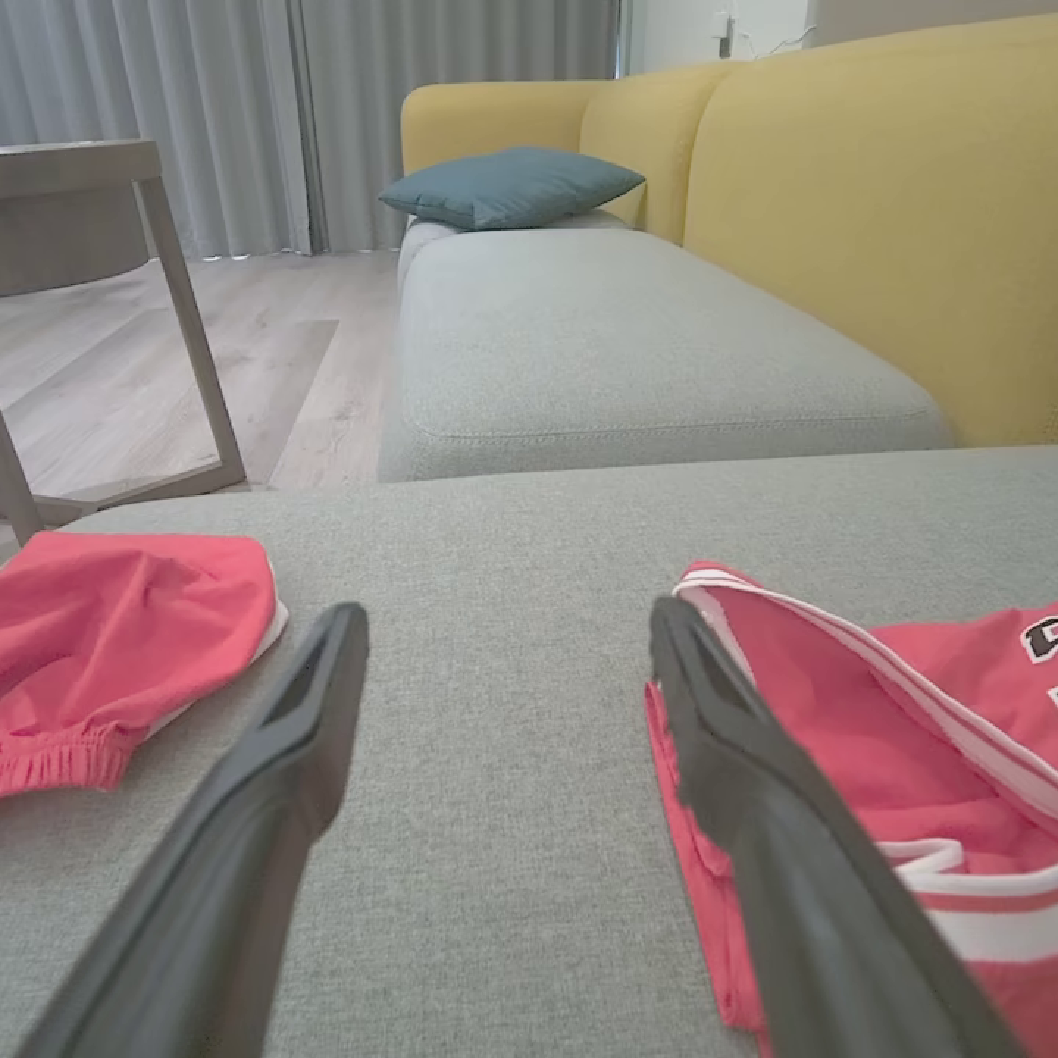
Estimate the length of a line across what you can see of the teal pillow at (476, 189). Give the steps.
Real size ≈ 63.8 cm
Edges: (382, 193), (640, 183)
Apparent size = √((640 - 382)² + (193 - 183)²) = 258 px
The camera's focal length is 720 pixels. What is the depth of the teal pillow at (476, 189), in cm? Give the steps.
Distance = focal length · real size / apparent size = 720 · 63.8 / 258 = 178.0 cm
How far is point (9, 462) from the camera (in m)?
0.885
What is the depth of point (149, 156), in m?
0.968
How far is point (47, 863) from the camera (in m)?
0.241
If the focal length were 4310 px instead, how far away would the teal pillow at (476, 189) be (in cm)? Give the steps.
Distance = focal length · real size / apparent size = 4310 · 63.8 / 258 = 1065.8 cm
